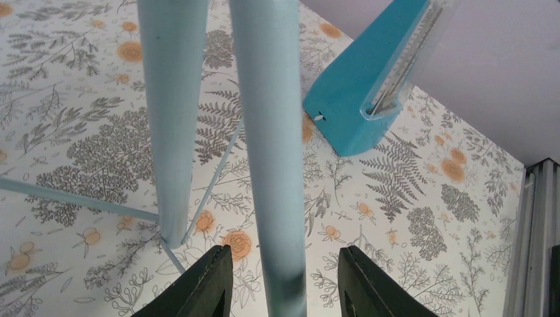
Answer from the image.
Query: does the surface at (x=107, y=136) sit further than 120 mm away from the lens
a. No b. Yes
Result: b
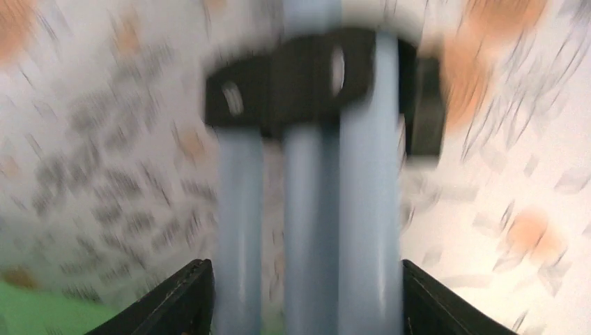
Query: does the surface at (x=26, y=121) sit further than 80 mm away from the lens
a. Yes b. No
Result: a
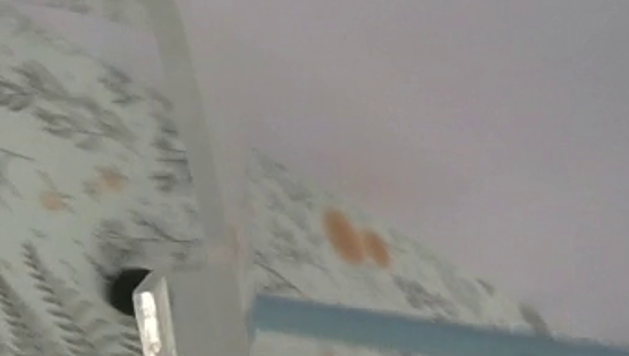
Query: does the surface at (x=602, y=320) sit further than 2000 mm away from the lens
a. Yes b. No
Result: b
